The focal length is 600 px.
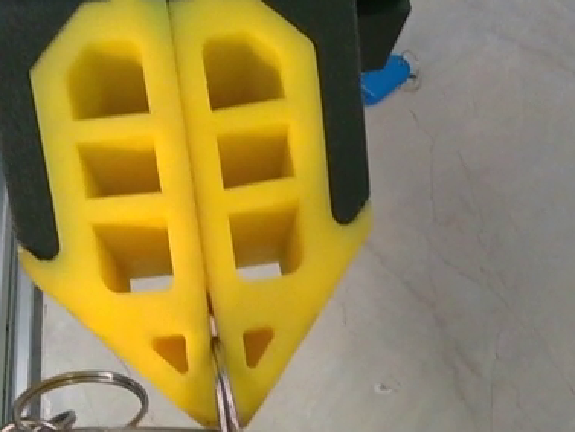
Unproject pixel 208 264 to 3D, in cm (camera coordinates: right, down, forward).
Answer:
(-1.1, 0.7, 8.5)

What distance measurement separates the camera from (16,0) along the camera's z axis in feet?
0.266

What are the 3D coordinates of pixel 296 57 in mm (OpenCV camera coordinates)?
(1, -22, 86)

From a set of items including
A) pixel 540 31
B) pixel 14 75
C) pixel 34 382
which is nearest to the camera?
pixel 14 75

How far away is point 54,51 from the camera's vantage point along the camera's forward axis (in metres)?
0.081

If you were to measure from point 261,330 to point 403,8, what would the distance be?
0.081 metres

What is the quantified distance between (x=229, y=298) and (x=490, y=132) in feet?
1.091

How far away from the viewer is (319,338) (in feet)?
0.982

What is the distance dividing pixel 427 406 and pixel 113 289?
23.1 cm

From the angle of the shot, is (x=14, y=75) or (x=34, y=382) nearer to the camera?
(x=14, y=75)

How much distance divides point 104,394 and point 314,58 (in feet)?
0.773

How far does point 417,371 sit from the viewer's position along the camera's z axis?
29.2 centimetres

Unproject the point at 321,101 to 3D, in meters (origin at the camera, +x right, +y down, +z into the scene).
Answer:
(0.005, -0.016, 0.087)

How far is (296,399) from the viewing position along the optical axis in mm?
281

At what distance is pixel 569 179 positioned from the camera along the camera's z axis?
366 millimetres

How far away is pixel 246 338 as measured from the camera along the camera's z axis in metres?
0.089

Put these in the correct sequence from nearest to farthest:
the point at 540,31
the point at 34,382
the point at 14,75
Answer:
the point at 14,75
the point at 34,382
the point at 540,31

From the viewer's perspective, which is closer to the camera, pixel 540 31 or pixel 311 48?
pixel 311 48

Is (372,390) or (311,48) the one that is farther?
(372,390)

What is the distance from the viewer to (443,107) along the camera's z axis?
39.4 cm

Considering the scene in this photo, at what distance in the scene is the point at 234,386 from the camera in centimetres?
8.7

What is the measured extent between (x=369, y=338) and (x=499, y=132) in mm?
166
